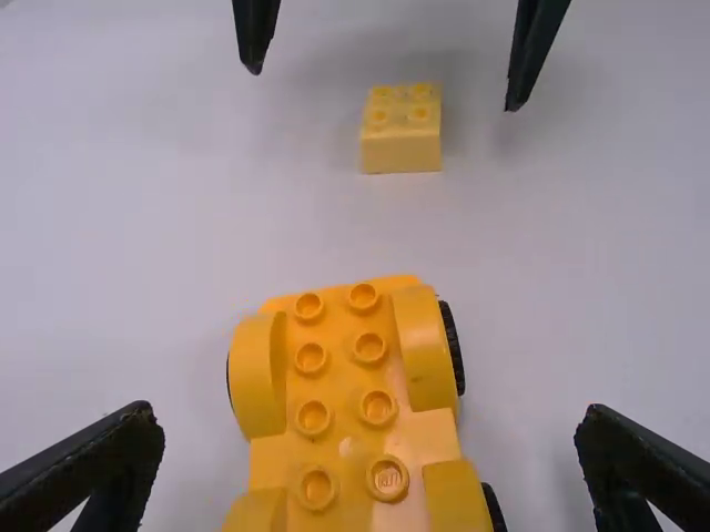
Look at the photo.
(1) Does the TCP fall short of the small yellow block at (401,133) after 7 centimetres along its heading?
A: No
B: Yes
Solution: B
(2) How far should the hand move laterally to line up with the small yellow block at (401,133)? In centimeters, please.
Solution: 1.4 centimetres to the right
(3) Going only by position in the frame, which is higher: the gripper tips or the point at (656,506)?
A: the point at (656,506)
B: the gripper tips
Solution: B
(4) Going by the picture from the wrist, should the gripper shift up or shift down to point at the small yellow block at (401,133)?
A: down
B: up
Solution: B
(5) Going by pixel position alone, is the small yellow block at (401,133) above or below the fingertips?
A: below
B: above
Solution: B
